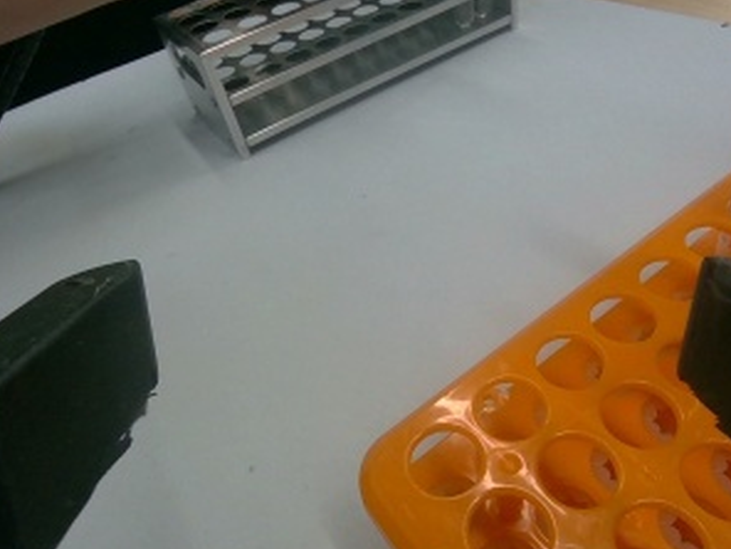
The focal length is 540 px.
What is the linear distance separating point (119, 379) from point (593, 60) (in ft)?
1.249

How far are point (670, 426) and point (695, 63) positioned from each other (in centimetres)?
30.1

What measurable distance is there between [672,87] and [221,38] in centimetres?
27.6

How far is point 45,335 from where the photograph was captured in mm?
65

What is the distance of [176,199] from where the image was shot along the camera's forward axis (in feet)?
1.119

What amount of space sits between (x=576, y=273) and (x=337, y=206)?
0.134 meters

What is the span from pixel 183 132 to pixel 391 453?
33.7cm

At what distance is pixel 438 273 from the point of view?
0.251 m

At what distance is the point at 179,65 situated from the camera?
381 millimetres

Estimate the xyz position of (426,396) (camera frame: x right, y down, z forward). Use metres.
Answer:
(0.023, 0.047, 0.205)

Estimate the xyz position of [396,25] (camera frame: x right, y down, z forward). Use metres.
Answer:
(0.021, -0.169, 0.367)

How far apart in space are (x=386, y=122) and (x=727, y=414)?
308 millimetres

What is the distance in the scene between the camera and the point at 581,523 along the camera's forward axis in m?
0.118

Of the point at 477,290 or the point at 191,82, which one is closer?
the point at 477,290

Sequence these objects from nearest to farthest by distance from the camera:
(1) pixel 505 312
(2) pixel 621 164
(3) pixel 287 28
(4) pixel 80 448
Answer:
(4) pixel 80 448
(1) pixel 505 312
(2) pixel 621 164
(3) pixel 287 28

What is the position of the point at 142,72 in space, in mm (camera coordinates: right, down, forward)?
(-208, -187, 504)

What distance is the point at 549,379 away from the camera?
0.148 meters

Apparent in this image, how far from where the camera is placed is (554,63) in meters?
0.371

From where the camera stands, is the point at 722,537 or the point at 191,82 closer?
the point at 722,537

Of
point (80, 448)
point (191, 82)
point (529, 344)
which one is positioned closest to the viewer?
point (80, 448)

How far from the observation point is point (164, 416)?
223mm

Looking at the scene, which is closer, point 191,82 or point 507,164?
point 507,164

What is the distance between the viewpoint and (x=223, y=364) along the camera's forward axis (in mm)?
237
